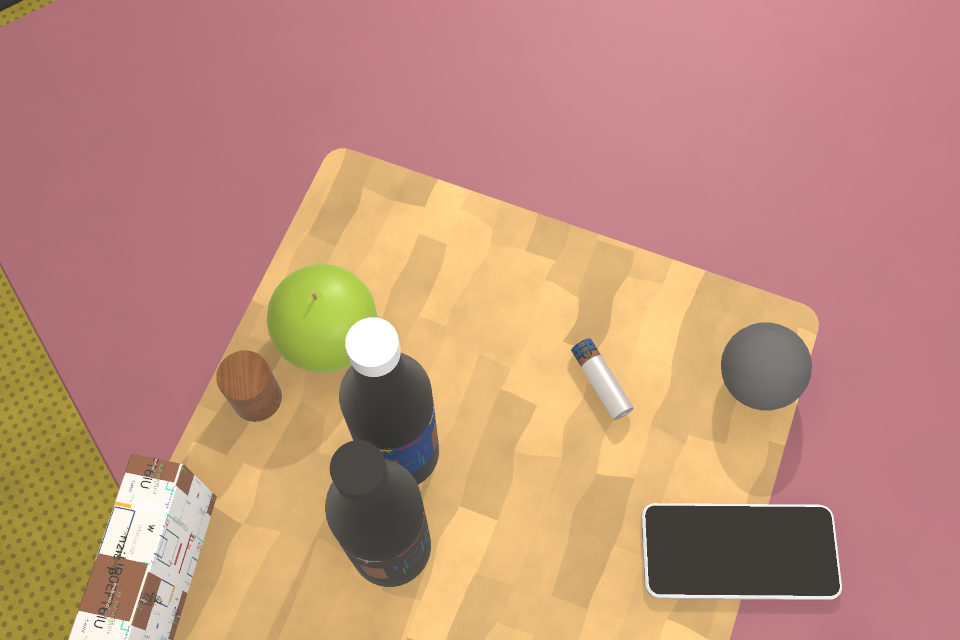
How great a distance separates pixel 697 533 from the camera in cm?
77.4

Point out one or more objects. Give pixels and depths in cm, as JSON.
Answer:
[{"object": "phone", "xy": [740, 551], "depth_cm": 76.9}, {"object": "ball", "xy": [766, 366], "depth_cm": 76.5}]

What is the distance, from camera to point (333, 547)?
778 mm

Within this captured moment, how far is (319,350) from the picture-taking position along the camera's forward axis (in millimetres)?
772

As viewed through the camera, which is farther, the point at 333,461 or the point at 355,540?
the point at 355,540

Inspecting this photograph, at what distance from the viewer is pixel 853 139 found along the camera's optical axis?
913mm

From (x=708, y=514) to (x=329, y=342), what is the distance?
307mm

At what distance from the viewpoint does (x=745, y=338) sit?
781mm

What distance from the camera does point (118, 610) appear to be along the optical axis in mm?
666

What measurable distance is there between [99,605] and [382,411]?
0.726 ft

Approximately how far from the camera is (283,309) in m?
0.774

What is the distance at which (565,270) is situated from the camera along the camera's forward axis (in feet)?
2.836

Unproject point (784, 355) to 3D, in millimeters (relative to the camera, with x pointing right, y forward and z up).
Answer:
(221, 766, -26)

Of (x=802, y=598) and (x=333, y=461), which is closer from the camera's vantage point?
(x=333, y=461)

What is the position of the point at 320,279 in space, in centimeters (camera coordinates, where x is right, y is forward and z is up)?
(-11.8, 77.9, 3.0)

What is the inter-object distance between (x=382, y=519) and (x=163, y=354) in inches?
12.13

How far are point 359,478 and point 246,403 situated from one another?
23.7 cm

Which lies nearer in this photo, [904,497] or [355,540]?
[355,540]
